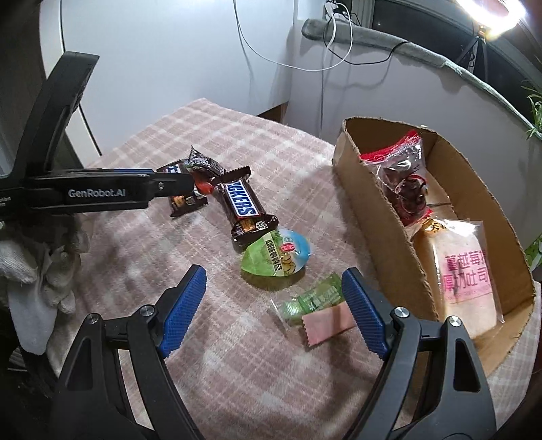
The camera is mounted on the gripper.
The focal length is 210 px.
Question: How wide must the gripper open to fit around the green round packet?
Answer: Approximately 4.8 centimeters

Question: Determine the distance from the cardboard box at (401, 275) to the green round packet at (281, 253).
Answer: Approximately 8.5 centimeters

